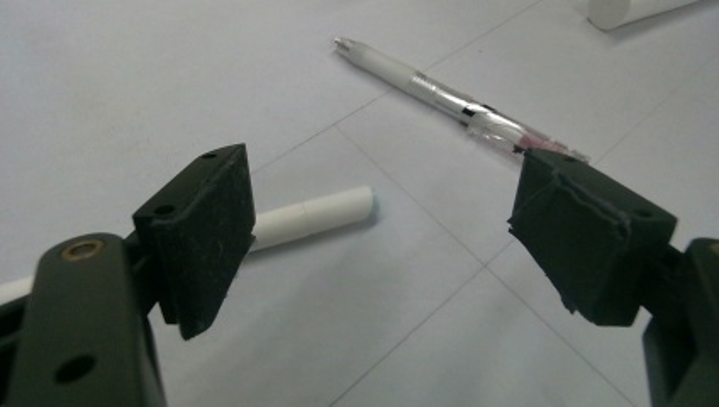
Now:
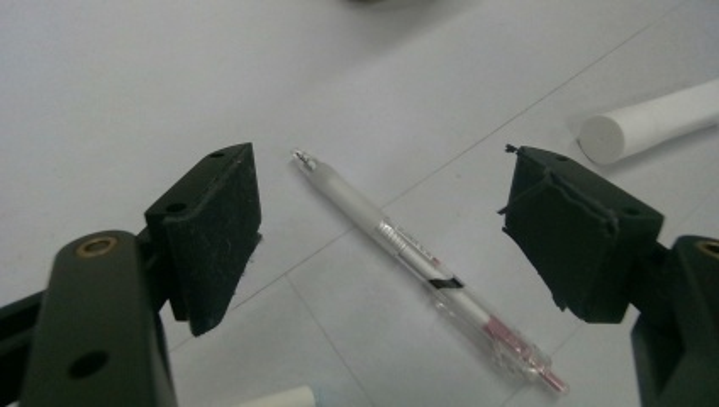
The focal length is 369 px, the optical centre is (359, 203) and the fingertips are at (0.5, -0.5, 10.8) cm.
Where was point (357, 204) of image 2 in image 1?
[392, 68]
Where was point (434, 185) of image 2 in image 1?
[460, 58]
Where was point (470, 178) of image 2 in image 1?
[492, 52]
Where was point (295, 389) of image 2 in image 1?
[355, 189]
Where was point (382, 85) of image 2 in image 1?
out of view
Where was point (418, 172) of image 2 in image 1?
[443, 50]
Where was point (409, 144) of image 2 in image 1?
[433, 33]
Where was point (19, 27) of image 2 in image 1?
out of view
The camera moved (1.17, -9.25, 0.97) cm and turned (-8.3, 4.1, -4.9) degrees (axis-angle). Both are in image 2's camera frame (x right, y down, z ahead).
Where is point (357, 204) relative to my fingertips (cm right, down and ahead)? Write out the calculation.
In image 1: (392, 68)
Lens distortion: small
Without the rotation = (392, 68) rotated by (8.3, -4.1, 4.9) degrees = (381, 7)
Shift in y = 7 − 204 = -197 px
Pixels from centre = 7 − 203 = -196 px
Depth = (focal length × move down − pixels from centre × move ahead) / shift = (369 × (-9.25) − (-196) × 0.97) / (-197) = (-3413.25 − (-190.12)) / (-197) = -3223.13 / (-197) = 16.4 cm
Right of the camera = (x − centre x) × depth / focal length = (357 − 359) × 16.4 / 369 = -0.1 cm
Down from the camera = (y − centre y) × depth / focal length = (204 − 203) × 16.4 / 369 = 0.0 cm
From the fingertips = (right, down, depth) − fingertips = (-0.1, 0.0, 16.4) − (0.5, -0.5, 10.8) = (-0.6, 0.5, 5.6) cm
If I closed now, would that point be between the fingertips? no
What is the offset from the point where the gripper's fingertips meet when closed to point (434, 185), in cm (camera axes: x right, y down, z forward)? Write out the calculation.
In image 1: (460, 58)
Lens distortion: small
Without the rotation = (460, 58) rotated by (8.3, -4.1, 4.9) degrees = (453, 4)
Shift in y = 4 − 185 = -181 px
Pixels from centre = 4 − 203 = -199 px
Depth = (focal length × move down − pixels from centre × move ahead) / shift = (369 × (-9.25) − (-199) × 0.97) / (-181) = (-3413.25 − (-193.03)) / (-181) = -3220.22 / (-181) = 17.8 cm
Right of the camera = (x − centre x) × depth / focal length = (434 − 359) × 17.8 / 369 = 3.6 cm
Down from the camera = (y − centre y) × depth / focal length = (185 − 203) × 17.8 / 369 = -0.9 cm
From the fingertips = (right, down, depth) − fingertips = (3.6, -0.9, 17.8) − (0.5, -0.5, 10.8) = (3.1, -0.4, 7.0) cm
If I closed now, would that point be between the fingertips? no
